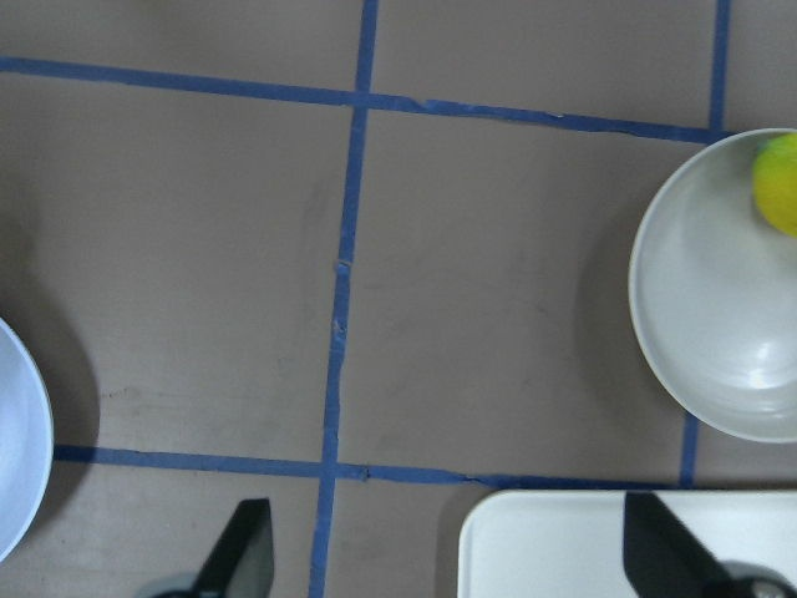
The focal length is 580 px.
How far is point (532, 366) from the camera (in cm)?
38.0
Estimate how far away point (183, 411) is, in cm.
36.5
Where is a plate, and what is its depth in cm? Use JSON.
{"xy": [712, 274], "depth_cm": 38.5}
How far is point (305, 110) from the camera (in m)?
0.370
